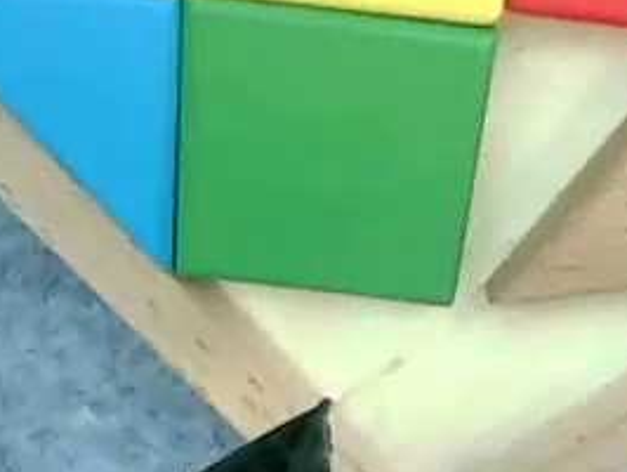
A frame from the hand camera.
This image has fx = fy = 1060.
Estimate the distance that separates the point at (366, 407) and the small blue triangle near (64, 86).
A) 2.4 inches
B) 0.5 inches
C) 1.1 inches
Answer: A
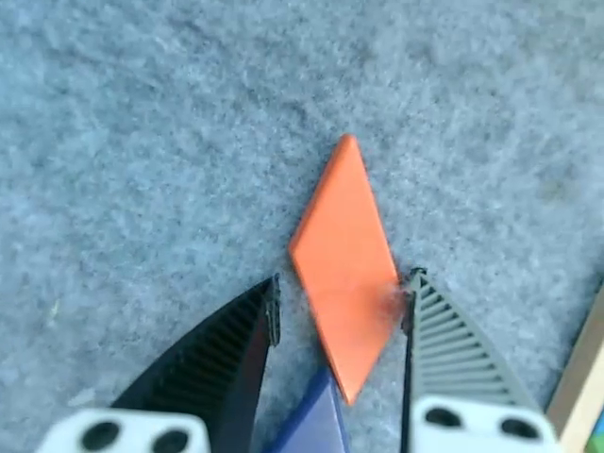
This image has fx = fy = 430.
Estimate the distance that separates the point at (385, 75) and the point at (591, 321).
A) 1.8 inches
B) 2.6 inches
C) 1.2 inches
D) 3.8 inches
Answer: D
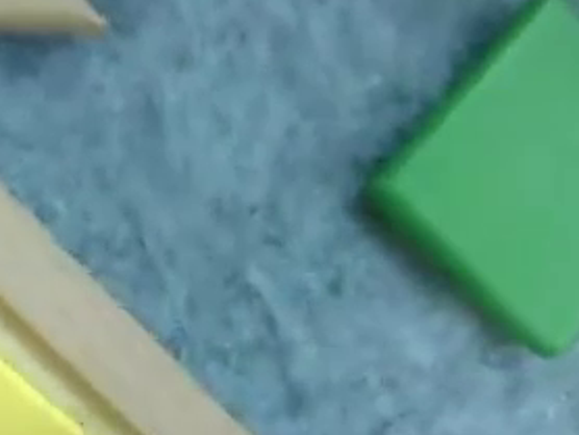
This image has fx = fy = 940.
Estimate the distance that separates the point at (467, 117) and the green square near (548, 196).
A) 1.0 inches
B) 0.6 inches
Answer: B
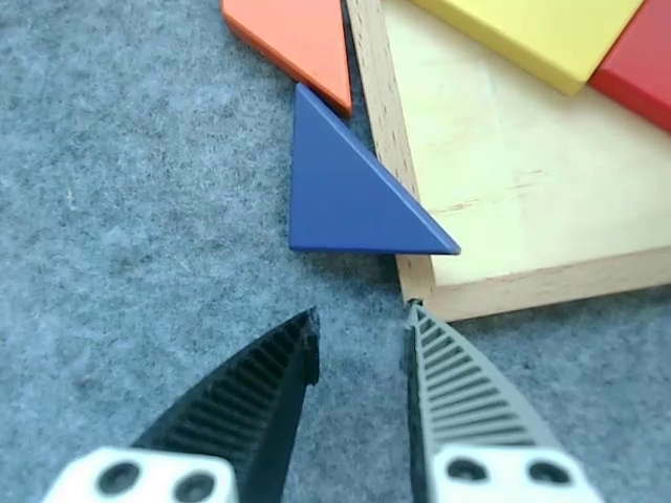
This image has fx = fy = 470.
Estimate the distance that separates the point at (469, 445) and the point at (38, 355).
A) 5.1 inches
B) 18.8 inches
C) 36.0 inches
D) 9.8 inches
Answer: A
